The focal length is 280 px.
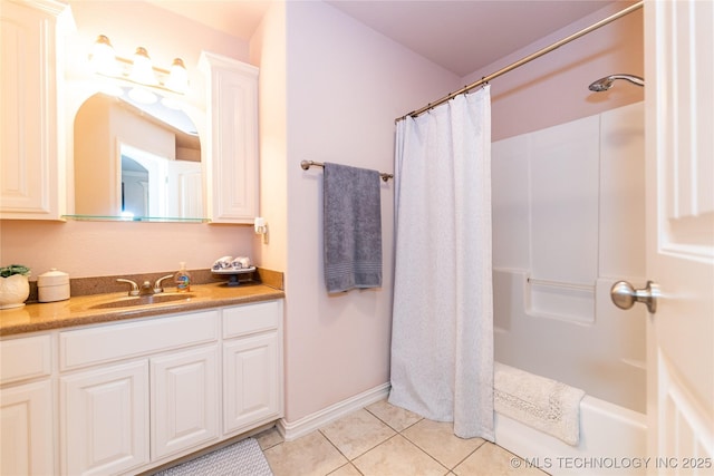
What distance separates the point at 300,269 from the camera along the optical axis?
1547 mm

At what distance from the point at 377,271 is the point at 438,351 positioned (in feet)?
1.97

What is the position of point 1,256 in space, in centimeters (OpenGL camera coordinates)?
(-168, -9, -131)

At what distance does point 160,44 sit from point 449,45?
6.25 feet

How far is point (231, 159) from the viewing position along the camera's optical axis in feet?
5.64

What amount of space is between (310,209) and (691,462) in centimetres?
149

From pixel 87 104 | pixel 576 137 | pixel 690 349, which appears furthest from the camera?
pixel 576 137

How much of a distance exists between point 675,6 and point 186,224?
2.09 meters

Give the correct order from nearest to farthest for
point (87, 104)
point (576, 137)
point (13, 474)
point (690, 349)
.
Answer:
point (690, 349), point (13, 474), point (87, 104), point (576, 137)

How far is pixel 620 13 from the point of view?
110 cm

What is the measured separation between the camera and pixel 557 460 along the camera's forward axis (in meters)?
1.24

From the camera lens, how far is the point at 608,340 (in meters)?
1.67

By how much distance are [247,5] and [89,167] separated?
1289 mm

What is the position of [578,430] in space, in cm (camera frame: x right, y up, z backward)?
(94, -82, -117)

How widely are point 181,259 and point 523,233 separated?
237 centimetres

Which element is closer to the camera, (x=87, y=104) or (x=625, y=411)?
(x=625, y=411)

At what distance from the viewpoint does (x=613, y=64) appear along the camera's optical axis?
168 centimetres

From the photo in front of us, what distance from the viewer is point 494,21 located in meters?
1.80

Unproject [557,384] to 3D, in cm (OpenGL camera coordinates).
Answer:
(95, -69, -131)

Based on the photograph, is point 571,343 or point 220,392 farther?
point 571,343

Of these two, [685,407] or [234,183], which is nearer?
[685,407]

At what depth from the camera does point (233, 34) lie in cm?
189

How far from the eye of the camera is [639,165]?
1.55 m
